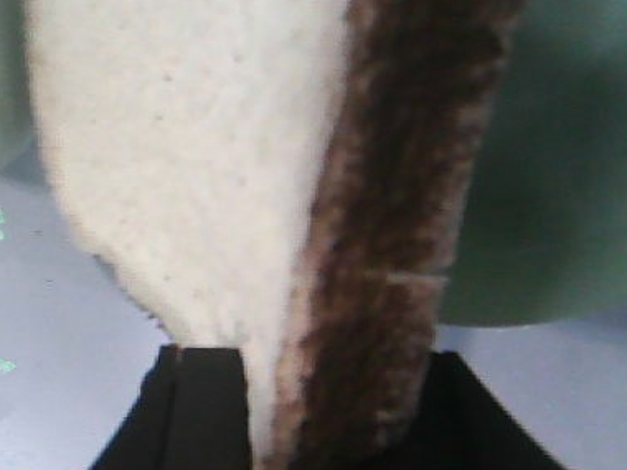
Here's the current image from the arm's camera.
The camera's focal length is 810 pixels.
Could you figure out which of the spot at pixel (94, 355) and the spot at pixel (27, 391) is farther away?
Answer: spot at pixel (27, 391)
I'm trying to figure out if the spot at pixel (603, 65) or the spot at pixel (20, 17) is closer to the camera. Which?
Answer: spot at pixel (603, 65)
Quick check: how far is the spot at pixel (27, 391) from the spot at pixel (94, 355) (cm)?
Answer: 10.8
